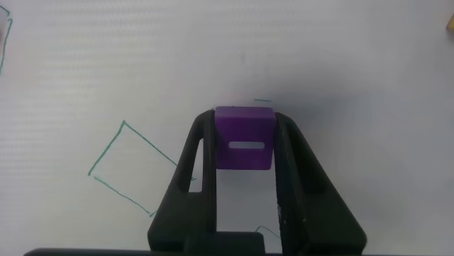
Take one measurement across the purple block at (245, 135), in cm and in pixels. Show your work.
Physical size: about 3.3 cm
Edges: (245, 107), (245, 169)
Size in the image = 169 - 107 = 62 px
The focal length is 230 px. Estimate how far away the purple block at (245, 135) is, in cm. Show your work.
Depth = focal length * physical size / size in the image = 230 * 3.3 / 62 = 12.2 cm
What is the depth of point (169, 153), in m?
0.13
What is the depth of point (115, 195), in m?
0.14
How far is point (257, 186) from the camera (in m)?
0.14
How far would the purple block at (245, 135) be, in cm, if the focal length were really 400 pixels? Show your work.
Depth = focal length * physical size / size in the image = 400 * 3.3 / 62 = 21.3 cm
